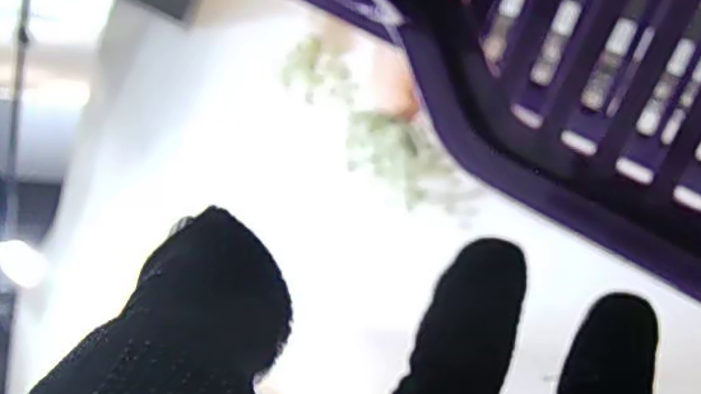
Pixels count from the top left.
Measured from the camera, the closer of the spot at pixel x=518, y=74 and the spot at pixel x=479, y=195 is the spot at pixel x=518, y=74.
The range from the camera to the spot at pixel x=91, y=314 is 1221 millimetres.
From where the picture was taken, the spot at pixel x=578, y=120 is about 220 millimetres away.
Relative to the camera, the spot at pixel x=677, y=145 sits at a depth of 201 millimetres.
The distance from the camera to the spot at pixel x=631, y=96 is 209 millimetres.
